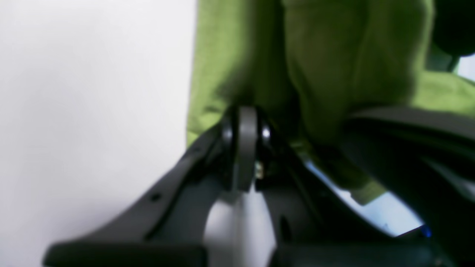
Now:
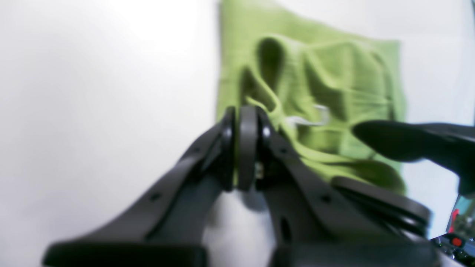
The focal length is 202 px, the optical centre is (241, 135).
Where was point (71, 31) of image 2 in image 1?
out of view
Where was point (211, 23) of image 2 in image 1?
out of view
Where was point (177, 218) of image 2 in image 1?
on the gripper
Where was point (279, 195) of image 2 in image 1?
on the gripper
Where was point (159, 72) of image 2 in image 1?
out of view
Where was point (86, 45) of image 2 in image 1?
out of view
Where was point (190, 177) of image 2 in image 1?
on the gripper
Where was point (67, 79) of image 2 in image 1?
out of view
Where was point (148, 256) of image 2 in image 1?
on the gripper
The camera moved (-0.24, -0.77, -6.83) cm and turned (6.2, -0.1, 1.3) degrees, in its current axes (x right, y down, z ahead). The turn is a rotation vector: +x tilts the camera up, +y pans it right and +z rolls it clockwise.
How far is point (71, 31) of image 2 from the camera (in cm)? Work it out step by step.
In image 1: out of view, so can't triangulate
Depth: about 11.2 cm
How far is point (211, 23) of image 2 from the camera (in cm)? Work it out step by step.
In image 1: out of view, so can't triangulate
Depth: about 14.4 cm
